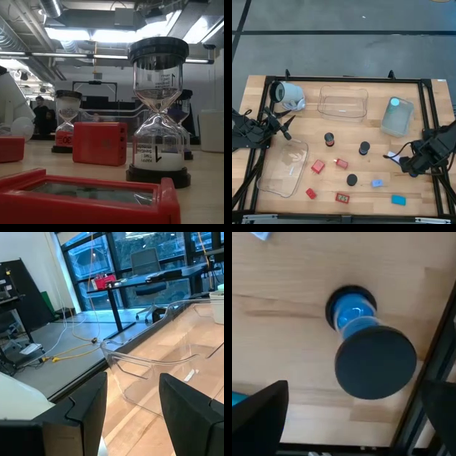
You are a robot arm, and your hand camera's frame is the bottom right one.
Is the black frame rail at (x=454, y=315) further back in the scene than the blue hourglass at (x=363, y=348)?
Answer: yes
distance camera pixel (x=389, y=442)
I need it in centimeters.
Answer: 31.5
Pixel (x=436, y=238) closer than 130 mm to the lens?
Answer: no
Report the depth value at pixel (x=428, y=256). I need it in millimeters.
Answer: 205
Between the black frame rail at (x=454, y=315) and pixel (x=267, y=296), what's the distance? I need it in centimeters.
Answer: 16.6
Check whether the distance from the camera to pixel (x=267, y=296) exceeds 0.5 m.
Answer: no
